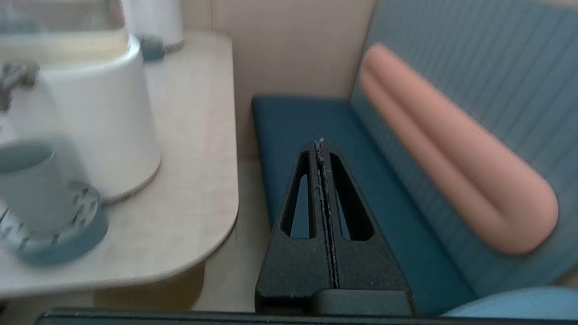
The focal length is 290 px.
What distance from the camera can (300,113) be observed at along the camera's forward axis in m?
1.37

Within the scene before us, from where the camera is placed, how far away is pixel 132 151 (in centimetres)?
47.5

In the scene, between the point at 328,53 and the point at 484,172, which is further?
the point at 328,53

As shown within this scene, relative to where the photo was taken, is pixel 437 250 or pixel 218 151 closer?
pixel 218 151

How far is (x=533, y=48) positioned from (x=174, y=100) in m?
0.88

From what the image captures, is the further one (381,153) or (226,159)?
(381,153)

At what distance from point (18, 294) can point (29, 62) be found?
0.979 feet

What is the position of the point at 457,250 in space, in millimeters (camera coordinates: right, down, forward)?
(480, 249, 830)

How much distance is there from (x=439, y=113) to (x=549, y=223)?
355 millimetres

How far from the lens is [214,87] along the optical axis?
0.89 meters

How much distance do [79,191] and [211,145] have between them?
26.8cm

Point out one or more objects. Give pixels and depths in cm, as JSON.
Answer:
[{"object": "cup", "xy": [22, 180], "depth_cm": 33.0}]

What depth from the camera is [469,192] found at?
2.443 ft

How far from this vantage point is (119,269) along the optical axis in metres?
0.42

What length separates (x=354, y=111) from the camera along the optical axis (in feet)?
4.72

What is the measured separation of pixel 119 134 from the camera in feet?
1.46

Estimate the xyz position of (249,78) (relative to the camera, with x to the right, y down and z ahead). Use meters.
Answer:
(-0.202, -0.417, 1.423)

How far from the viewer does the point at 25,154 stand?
0.37 meters
